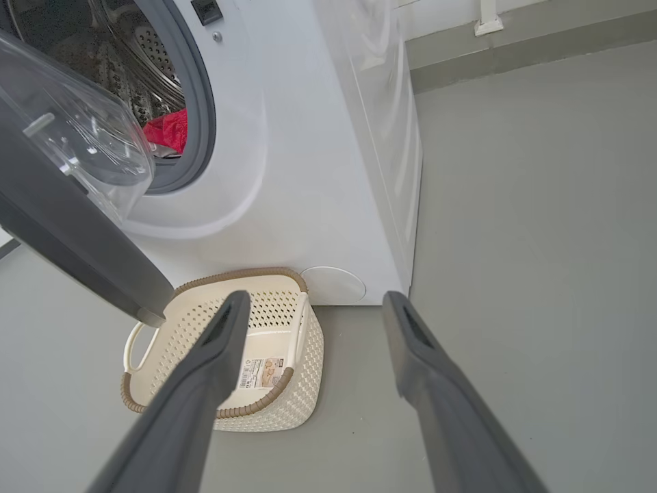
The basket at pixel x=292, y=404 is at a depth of 15.7 inches.
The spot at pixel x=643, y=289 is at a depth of 17.2 inches.
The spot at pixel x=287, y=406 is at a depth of 15.3 inches.
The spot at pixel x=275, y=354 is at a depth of 21.9 inches.
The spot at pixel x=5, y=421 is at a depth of 25.3 inches.
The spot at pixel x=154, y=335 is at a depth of 20.3 inches.
